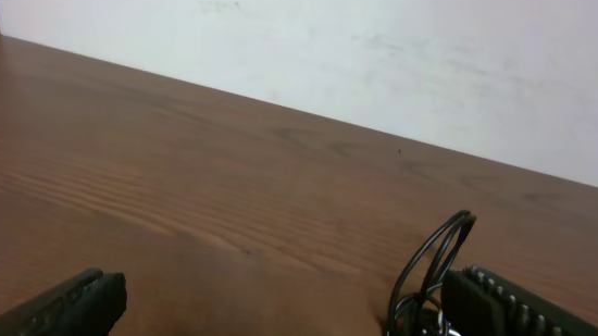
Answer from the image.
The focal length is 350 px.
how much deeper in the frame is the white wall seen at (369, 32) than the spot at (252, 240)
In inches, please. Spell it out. Eight inches
